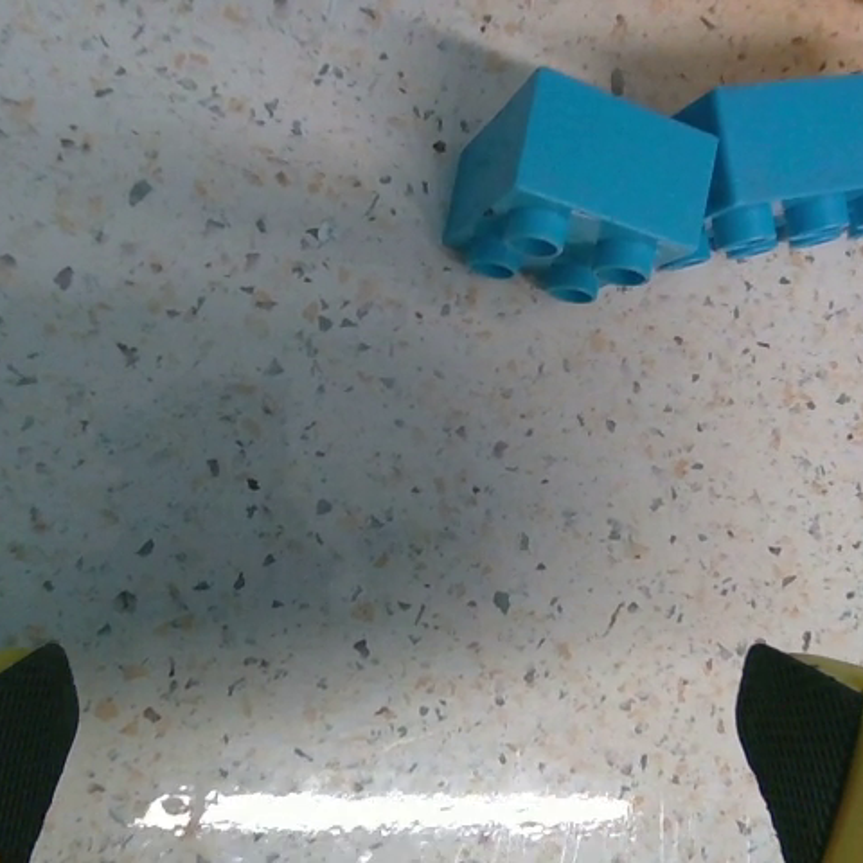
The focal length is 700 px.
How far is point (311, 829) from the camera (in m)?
0.123
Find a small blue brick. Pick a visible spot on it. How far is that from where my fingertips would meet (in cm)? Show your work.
Where the fingertips would meet: pixel (406, 687), depth ≈ 9.3 cm
Small blue brick: pixel (583, 187), depth ≈ 10.2 cm
Forward = object depth − fingertip depth = 10.2 − 9.3 = 0.9 cm
Right of the fingertips ≈ 2.6 cm
Down from the fingertips ≈ -7.0 cm
Total distance = √(forward² + right² + down²) = √(0.9² + 2.6² + (-7.0)²) = 7.5 cm
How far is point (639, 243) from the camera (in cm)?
10.7
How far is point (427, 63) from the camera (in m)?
0.129
